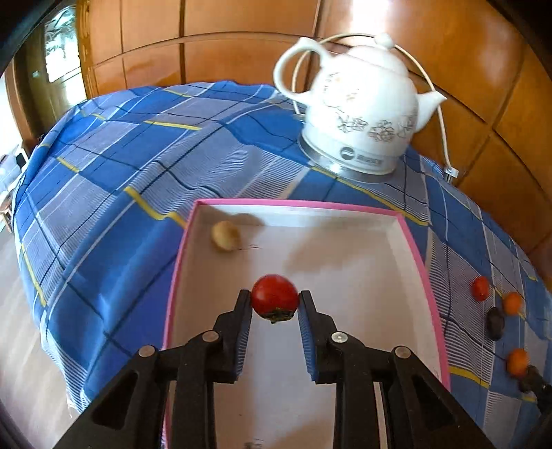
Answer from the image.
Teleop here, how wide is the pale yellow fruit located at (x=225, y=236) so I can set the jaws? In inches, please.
~1 inch
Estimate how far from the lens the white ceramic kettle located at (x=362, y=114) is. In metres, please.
~0.18 metres
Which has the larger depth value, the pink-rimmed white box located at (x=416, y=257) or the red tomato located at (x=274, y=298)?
the pink-rimmed white box
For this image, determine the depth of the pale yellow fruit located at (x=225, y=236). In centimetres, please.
~15 centimetres
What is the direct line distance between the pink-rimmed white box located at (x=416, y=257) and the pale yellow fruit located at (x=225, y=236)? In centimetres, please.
~16 centimetres
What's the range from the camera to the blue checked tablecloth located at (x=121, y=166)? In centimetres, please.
~23 centimetres
